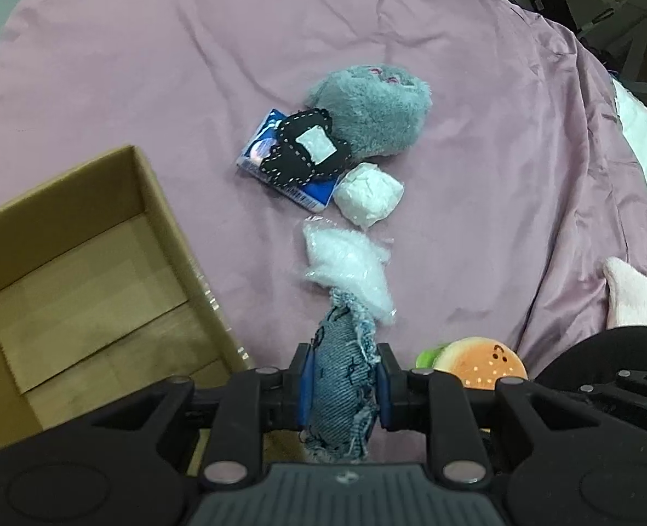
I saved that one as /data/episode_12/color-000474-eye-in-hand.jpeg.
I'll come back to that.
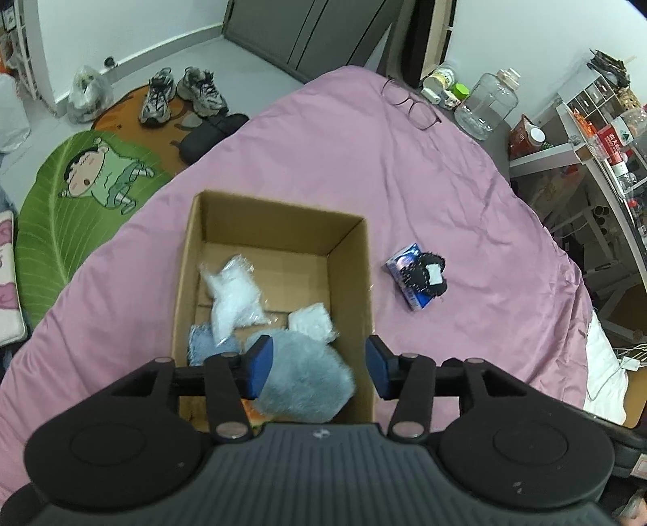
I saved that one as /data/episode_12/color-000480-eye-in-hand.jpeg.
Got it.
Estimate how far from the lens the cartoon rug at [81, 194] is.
684mm
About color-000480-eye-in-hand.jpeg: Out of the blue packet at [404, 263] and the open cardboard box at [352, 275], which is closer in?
the open cardboard box
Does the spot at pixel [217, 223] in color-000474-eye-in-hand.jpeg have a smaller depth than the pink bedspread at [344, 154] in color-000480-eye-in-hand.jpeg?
yes
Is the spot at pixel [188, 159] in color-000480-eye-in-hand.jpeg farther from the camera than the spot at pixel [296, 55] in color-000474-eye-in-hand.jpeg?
yes
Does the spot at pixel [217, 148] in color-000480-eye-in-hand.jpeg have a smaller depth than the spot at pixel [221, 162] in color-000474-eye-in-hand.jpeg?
no
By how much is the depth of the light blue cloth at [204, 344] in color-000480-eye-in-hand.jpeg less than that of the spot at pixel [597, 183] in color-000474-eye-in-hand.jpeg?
224mm
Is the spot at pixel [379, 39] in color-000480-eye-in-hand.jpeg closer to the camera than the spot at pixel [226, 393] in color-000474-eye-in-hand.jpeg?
no
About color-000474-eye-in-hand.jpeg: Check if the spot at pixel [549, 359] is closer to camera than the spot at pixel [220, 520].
no
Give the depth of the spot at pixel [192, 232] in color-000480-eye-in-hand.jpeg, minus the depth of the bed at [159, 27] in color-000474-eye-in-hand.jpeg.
-82mm
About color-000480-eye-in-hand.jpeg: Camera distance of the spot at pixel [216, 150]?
360mm
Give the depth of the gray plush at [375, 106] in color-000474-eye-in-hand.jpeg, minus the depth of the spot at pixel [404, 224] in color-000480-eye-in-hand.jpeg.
-138mm
